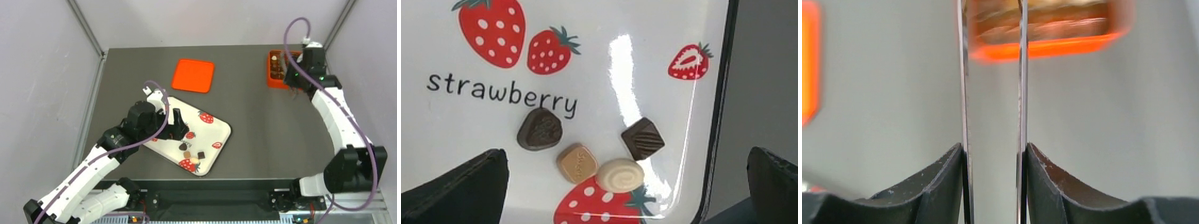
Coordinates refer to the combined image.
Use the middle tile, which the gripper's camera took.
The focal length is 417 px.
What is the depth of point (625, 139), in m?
0.336
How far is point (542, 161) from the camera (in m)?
0.314
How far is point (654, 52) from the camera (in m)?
0.348
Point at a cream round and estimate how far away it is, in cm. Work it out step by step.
Location: (618, 176)
Edge pixels: (596, 175), (643, 175)
Apparent span = 643 - 596 = 47 px
Physical span ≈ 3.8 cm
Depth = focal length · physical span / apparent span = 417 · 3.8 / 47 = 33.7 cm
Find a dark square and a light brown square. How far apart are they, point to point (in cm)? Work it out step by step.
Dark square: pixel (645, 138), depth ≈ 33.6 cm
Light brown square: pixel (577, 162), depth ≈ 31.6 cm
Difference in the image plane ≈ 5.5 cm
Depth difference = 33.6 - 31.6 = 2.0 cm
Total distance = √(difference in the image plane² + depth difference²) = √(5.5² + 2.0²) = 5.9 cm
